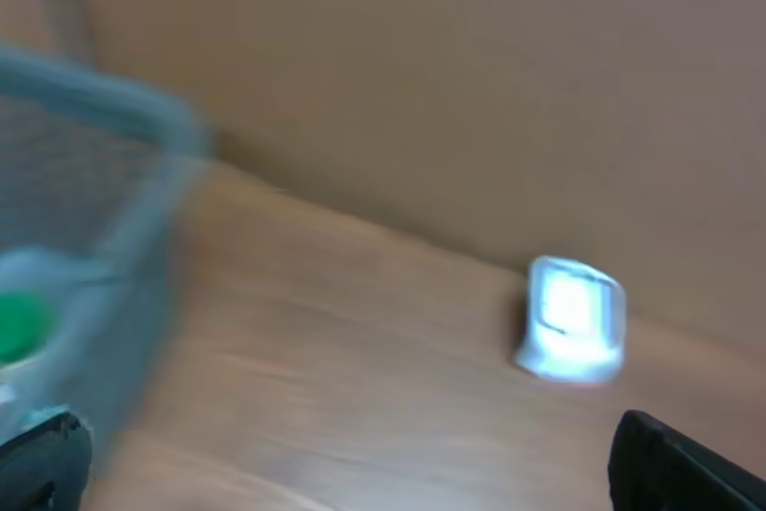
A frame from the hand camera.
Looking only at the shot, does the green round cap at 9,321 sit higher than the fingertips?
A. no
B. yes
B.
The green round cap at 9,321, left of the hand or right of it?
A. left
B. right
A.
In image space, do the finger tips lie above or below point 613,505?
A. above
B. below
A.
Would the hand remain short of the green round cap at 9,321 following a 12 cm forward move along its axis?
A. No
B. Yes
B.
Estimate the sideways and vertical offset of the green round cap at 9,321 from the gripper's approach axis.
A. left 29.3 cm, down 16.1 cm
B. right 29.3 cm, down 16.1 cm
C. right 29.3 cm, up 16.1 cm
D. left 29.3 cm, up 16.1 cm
A.
